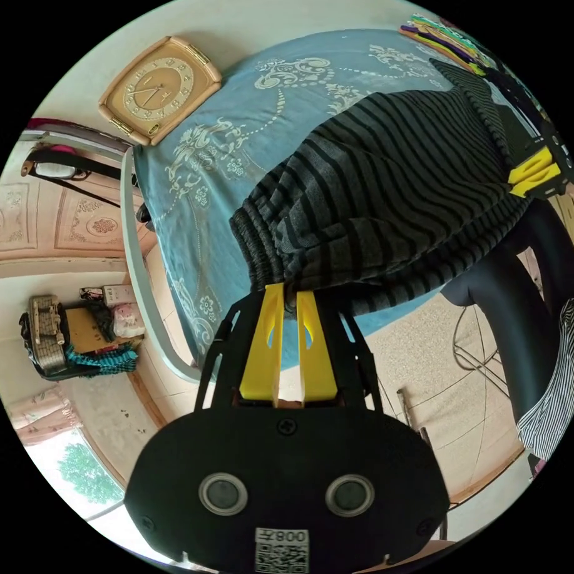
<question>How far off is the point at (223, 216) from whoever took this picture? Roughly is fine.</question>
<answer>Looks like 42 centimetres.</answer>
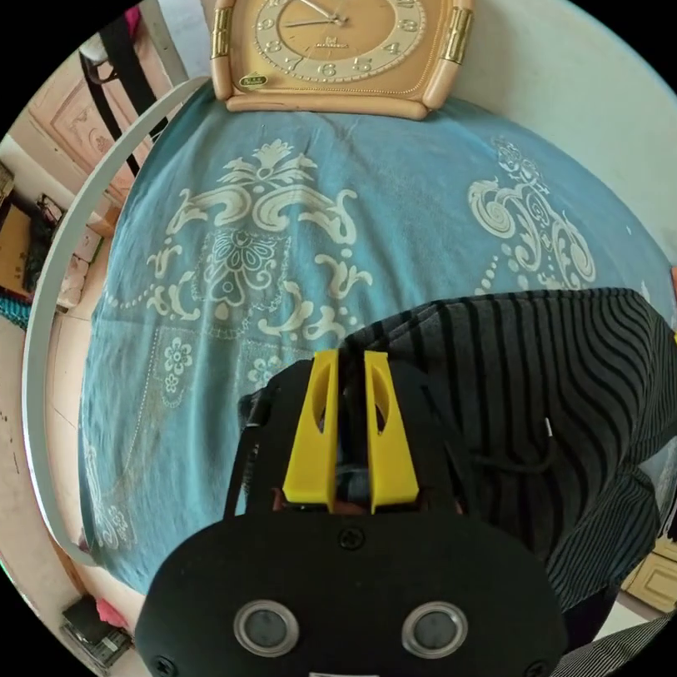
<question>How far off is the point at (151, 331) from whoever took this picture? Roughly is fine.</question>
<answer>Looks like 27 centimetres.</answer>
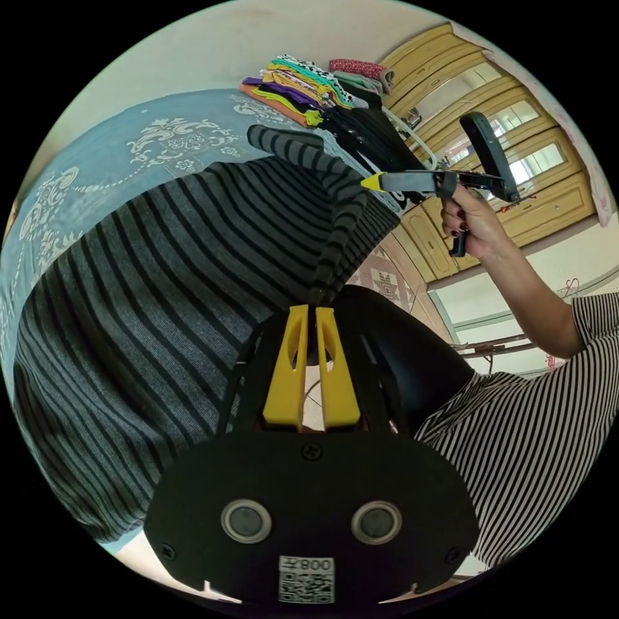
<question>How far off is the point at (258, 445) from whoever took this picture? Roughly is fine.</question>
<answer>Looks like 5 centimetres.</answer>
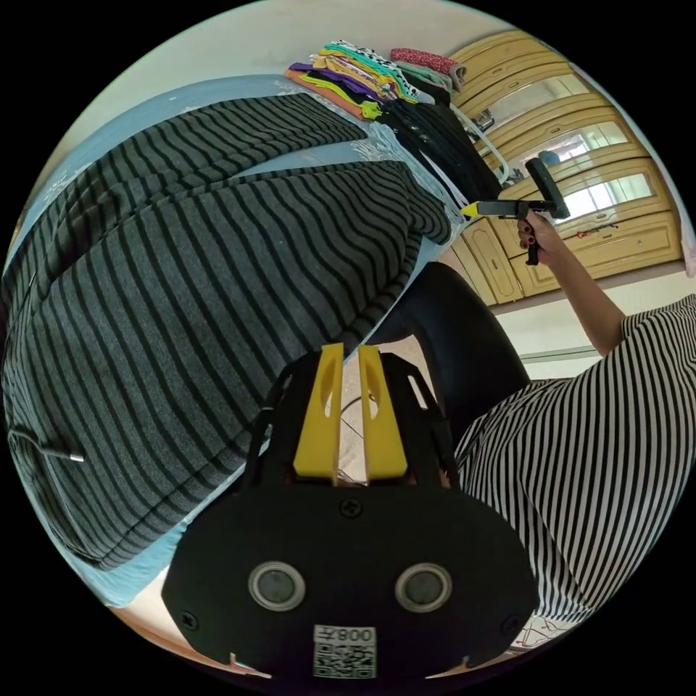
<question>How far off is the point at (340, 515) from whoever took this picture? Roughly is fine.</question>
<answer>Looks like 5 centimetres.</answer>
